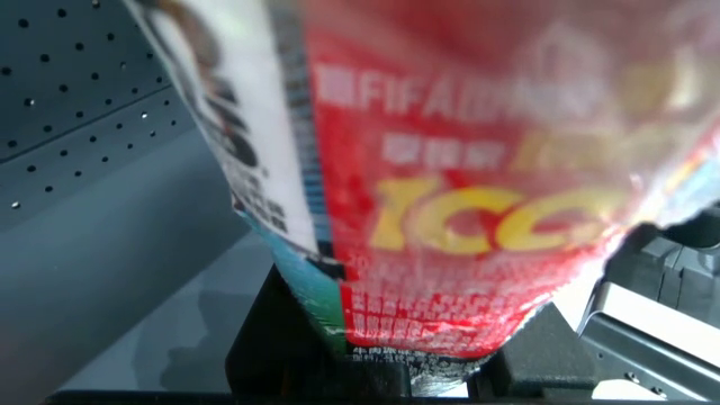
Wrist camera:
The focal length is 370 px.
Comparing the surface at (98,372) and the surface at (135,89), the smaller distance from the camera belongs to the surface at (98,372).
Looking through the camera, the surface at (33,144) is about 291 millimeters away.
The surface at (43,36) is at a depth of 271 millimeters.
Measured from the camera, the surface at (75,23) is 280 millimeters away.
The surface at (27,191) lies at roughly 301 millimeters from the camera.
